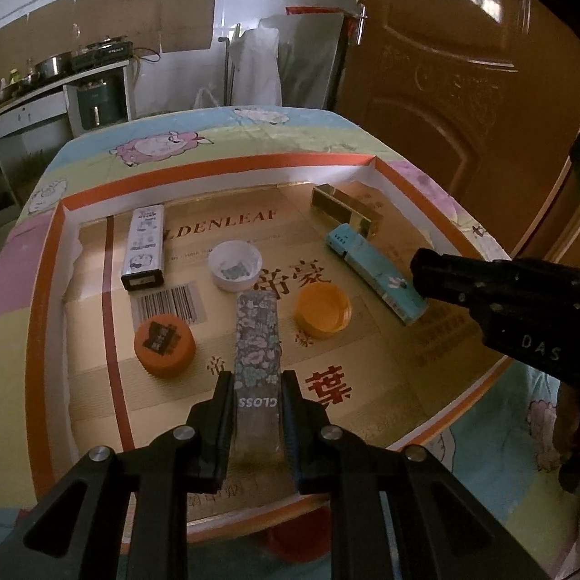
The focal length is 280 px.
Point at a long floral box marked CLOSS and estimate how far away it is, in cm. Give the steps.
Pixel: (258, 348)
Endpoints: (234, 378), (280, 379)
Apparent size = √((280 - 234)² + (379 - 378)²) = 46 px
Actual size ≈ 1.9 cm
Distance = focal length × actual size / apparent size = 280 × 1.9 / 46 = 11.6 cm
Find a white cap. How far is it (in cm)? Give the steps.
Pixel: (235, 265)
Endpoints: (211, 272), (261, 258)
Apparent size = √((261 - 211)² + (272 - 258)²) = 52 px
Actual size ≈ 3.0 cm
Distance = focal length × actual size / apparent size = 280 × 3.0 / 52 = 16.2 cm
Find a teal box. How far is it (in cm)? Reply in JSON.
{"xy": [377, 272], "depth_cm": 16.6}
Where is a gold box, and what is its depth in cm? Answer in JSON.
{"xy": [346, 210], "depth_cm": 19.6}
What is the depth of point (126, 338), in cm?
14.0
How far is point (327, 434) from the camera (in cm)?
7.6
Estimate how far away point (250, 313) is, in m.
0.133
